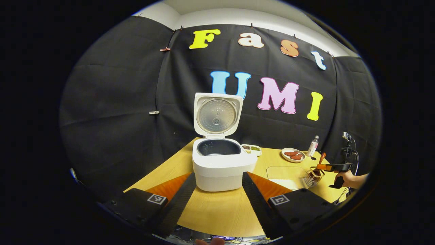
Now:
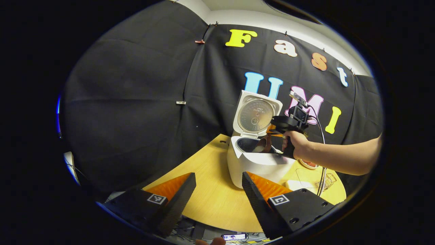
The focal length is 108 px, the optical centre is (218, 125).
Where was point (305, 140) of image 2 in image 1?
moved
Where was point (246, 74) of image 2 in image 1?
[212, 73]
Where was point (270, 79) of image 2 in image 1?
[236, 74]
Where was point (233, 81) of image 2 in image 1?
[200, 83]
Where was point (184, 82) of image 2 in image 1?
[154, 92]
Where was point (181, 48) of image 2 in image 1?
[146, 60]
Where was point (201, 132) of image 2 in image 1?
[179, 138]
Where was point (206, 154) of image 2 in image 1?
[177, 159]
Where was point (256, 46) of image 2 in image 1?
[219, 44]
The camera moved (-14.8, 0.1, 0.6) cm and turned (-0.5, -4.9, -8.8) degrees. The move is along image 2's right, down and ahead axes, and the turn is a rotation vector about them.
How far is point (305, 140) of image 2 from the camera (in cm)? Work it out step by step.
In image 1: it moved, so can't triangulate
Depth: about 21.4 cm
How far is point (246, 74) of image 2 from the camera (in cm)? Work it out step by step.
In image 1: (212, 73)
Lens distortion: too large to triangulate
Depth: about 82.0 cm
